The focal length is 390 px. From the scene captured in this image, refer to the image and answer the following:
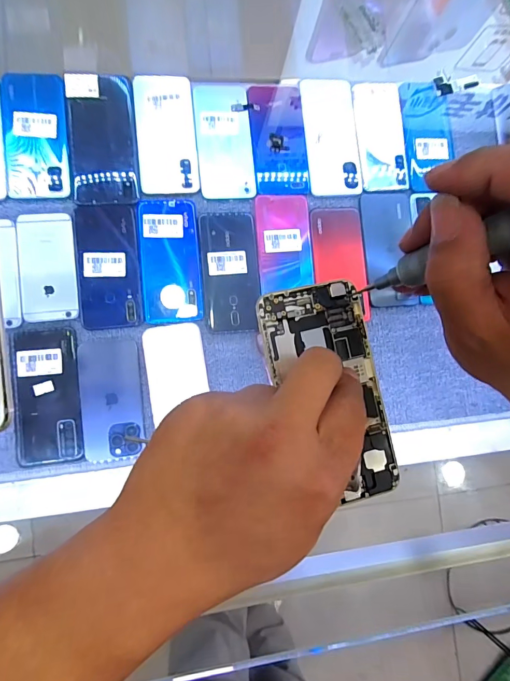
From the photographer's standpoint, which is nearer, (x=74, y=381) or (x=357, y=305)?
(x=357, y=305)

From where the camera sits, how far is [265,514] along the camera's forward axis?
0.157 meters

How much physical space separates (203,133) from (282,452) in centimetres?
49.7

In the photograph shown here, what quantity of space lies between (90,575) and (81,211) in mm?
452

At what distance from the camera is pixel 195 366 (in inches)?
19.59

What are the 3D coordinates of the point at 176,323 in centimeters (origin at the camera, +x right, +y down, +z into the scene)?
(-10.0, -2.1, 50.1)

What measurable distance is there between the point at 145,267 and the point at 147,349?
10.6 centimetres

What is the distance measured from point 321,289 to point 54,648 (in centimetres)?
21.8

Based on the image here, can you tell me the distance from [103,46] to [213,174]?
0.213 m

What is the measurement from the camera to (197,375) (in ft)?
1.626

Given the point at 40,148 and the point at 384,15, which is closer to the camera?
the point at 40,148

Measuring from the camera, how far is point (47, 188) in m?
0.499

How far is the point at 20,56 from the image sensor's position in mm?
508

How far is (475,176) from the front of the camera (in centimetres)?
14.6

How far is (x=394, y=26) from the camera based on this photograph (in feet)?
4.758

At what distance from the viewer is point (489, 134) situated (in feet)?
1.936

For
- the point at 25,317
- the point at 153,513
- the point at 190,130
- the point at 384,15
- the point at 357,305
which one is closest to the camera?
the point at 153,513

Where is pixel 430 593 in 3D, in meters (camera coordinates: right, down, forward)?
(0.537, 0.774, 1.143)

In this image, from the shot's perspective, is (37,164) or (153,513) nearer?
(153,513)

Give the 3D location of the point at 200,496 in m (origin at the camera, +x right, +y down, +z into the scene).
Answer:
(-0.023, 0.066, 0.161)

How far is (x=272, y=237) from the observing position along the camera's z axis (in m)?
0.527

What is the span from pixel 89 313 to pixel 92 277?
45 mm

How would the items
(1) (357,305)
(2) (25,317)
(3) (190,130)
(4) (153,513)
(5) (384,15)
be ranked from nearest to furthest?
(4) (153,513)
(1) (357,305)
(2) (25,317)
(3) (190,130)
(5) (384,15)
